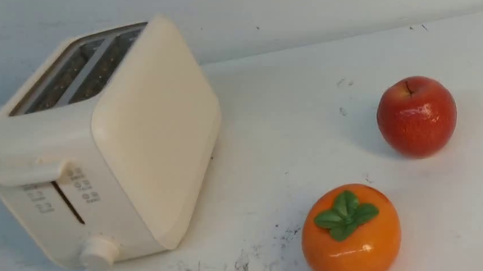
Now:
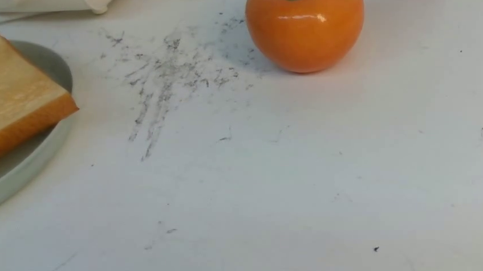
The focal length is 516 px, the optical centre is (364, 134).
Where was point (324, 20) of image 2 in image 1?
[369, 249]
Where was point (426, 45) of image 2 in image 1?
[459, 233]
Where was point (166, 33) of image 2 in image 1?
[235, 258]
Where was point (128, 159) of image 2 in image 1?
out of view
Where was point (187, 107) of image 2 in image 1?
out of view
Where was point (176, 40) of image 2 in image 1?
[245, 264]
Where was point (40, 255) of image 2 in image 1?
out of view
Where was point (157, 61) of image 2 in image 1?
out of view
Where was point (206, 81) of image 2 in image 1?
out of view
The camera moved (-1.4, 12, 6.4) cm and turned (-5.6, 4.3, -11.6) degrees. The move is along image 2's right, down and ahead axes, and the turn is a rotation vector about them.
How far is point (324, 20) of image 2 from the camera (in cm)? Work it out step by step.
In image 1: (369, 249)
Lens distortion: small
Without the rotation = (369, 249) rotated by (5.6, -4.3, 11.6) degrees = (313, 192)
Disparity in y = 192 - 20 = 172 px
Pixels from centre = 192 - 134 = 58 px
Depth = (focal length * move down - pixels from centre * move ahead) / disparity = (516 * 12 - 58 * 6.4) / 172 = (6192 - 371.2) / 172 = 5820.8 / 172 = 33.8 cm
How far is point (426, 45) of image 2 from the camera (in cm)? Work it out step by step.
In image 1: (459, 233)
Lens distortion: small
Without the rotation = (459, 233) rotated by (5.6, -4.3, 11.6) degrees = (402, 194)
Disparity in y = 194 - 45 = 149 px
Pixels from centre = 194 - 134 = 60 px
Depth = (focal length * move down - pixels from centre * move ahead) / disparity = (516 * 12 - 60 * 6.4) / 149 = (6192 - 384) / 149 = 5808 / 149 = 39.0 cm
